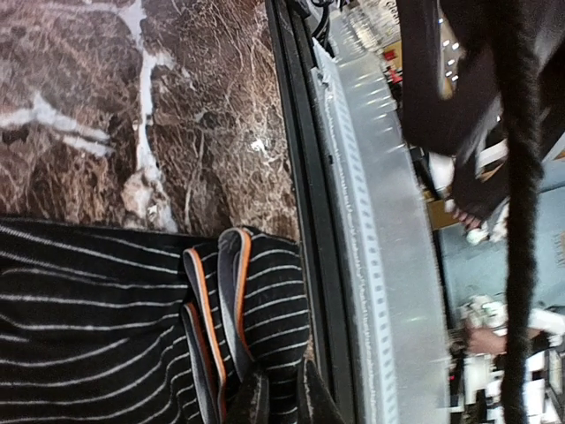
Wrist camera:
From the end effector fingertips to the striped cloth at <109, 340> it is 57 mm.
